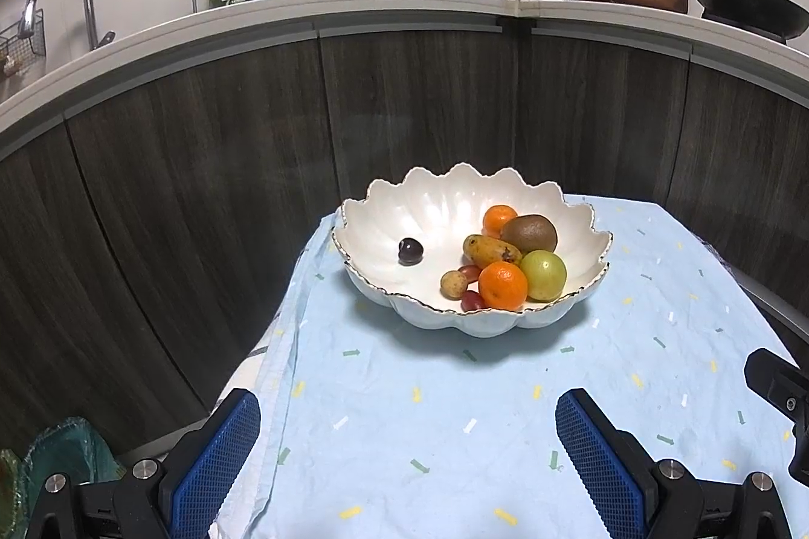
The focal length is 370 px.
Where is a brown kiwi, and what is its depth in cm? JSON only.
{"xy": [530, 233], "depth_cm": 37.4}
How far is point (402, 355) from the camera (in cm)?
31.5
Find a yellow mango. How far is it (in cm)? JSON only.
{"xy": [490, 250], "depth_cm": 35.6}
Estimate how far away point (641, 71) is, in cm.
46.0
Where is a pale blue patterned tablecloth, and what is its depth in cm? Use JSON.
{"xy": [442, 450], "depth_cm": 24.2}
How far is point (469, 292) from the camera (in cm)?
34.2
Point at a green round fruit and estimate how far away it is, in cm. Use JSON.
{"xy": [544, 275], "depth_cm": 32.8}
